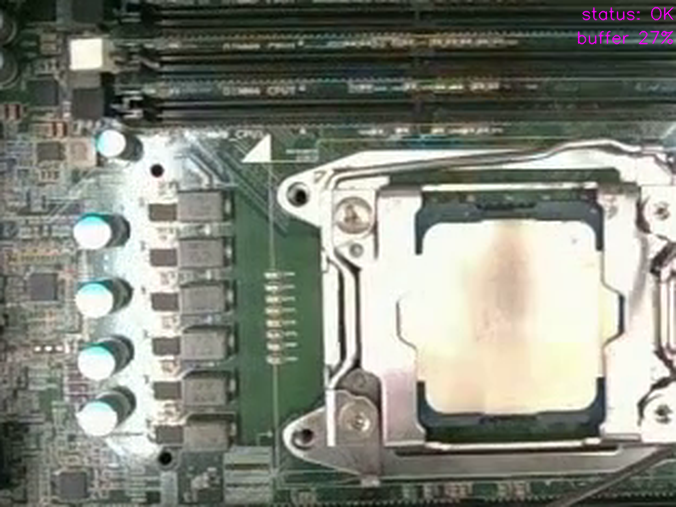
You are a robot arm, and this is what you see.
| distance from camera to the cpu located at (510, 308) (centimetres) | 19 |
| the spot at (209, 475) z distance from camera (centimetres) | 20 |
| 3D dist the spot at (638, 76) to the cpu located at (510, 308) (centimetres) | 6 |
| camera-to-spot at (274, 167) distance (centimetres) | 20 |
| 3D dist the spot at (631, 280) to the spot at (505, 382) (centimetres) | 4 |
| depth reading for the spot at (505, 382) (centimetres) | 19 |
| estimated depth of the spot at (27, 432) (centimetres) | 21 |
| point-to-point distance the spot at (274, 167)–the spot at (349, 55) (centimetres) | 3 |
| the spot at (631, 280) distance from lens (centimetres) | 19 |
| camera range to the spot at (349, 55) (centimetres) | 20 |
